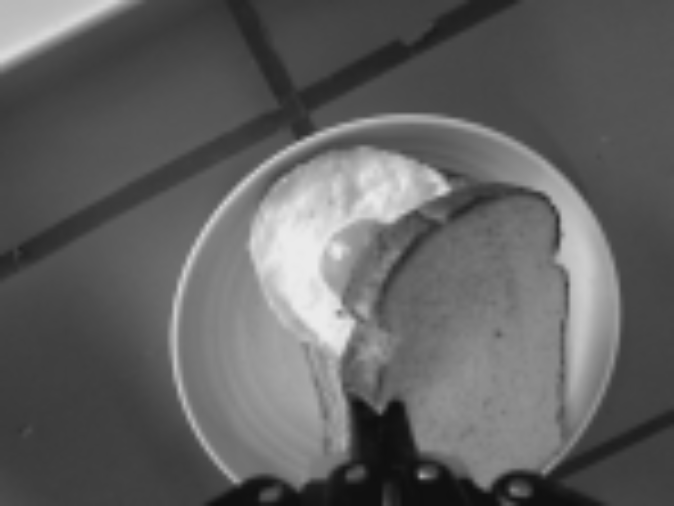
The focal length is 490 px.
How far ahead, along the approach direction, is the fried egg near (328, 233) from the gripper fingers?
About 1.8 inches.
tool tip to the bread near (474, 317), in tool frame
1.3 inches right; 1.5 inches up; 0.1 inches forward.
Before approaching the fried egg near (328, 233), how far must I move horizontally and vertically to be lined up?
0.6 inches left; 2.4 inches up.
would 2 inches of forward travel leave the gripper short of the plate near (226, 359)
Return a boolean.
True
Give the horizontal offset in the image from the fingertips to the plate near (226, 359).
2.6 inches left.
